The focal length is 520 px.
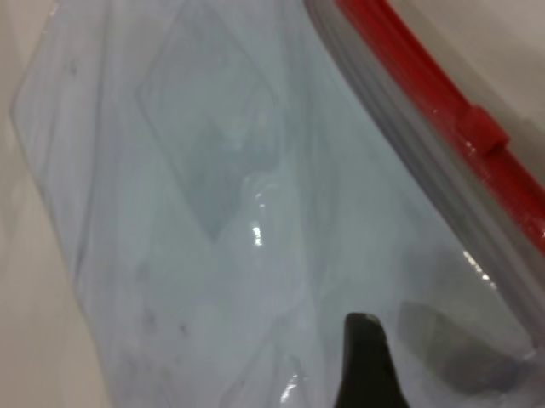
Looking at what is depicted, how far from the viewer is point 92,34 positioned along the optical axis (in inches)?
11.06

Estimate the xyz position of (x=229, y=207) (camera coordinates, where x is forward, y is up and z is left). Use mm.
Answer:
(214, 0, 16)

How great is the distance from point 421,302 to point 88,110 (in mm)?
211

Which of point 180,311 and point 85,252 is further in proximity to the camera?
point 85,252

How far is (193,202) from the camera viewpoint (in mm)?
229

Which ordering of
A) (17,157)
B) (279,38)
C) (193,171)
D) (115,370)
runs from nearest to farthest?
(279,38) < (193,171) < (115,370) < (17,157)

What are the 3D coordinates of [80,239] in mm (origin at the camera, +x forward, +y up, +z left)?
(298, -18, 107)

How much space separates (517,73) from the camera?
139 mm

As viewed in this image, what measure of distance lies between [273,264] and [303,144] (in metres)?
0.047

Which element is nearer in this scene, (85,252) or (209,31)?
(209,31)

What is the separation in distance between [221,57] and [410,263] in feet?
0.375

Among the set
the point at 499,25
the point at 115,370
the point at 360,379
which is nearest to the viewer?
the point at 360,379

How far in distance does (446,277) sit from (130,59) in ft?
0.607

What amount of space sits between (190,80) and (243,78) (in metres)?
0.033

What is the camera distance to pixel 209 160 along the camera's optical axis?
22.1 cm

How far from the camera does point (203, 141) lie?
0.731 ft

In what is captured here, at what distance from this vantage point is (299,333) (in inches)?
7.51

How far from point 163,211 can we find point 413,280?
0.128 meters

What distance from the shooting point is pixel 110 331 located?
0.917 feet

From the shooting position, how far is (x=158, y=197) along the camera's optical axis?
0.806ft

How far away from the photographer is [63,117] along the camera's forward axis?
30.6cm

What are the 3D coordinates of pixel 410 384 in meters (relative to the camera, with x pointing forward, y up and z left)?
(0.159, -0.054, -0.043)
